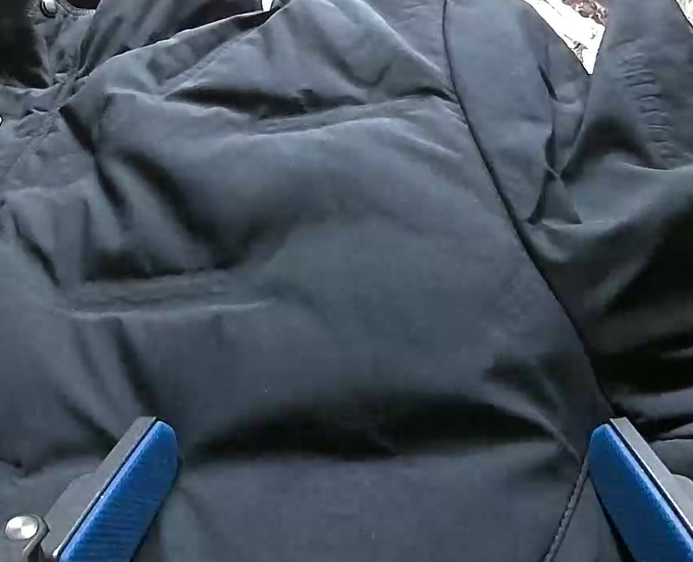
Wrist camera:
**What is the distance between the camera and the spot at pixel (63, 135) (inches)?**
7.3

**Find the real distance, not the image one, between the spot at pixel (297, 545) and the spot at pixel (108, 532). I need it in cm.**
4.0

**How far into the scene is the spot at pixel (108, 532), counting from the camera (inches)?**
3.0

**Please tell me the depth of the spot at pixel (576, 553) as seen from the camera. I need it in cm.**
9.0

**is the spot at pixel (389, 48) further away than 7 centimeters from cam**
Yep.

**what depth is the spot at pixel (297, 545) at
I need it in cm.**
9.5

